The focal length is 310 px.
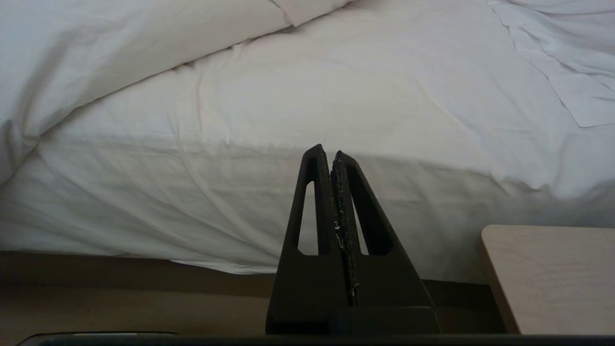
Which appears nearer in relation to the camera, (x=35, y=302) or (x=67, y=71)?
(x=67, y=71)

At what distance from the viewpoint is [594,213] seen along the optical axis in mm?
353

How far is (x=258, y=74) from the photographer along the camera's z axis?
42.3 cm

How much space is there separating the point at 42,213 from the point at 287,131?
37.6cm

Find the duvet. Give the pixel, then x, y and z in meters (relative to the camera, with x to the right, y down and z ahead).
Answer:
[119,43], at (-0.227, -0.157, 0.365)

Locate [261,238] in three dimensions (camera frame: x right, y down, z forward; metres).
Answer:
(-0.065, 0.087, 0.418)

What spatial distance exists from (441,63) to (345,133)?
0.20m

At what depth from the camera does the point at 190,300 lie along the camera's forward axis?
28.95 inches

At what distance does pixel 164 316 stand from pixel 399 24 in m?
0.80

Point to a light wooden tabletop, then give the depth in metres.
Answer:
(548,274), 0.286 metres

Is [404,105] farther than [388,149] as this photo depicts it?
Yes

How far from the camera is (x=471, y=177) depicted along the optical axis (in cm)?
33.8

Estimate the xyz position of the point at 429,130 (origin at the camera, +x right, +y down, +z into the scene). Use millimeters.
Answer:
(134, -49, 345)

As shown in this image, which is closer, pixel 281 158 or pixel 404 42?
pixel 281 158

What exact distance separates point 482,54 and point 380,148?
25.2 cm

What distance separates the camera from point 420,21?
0.55 m

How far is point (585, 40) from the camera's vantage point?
40.7cm

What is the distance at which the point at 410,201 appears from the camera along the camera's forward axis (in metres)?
0.36

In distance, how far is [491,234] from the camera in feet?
1.04
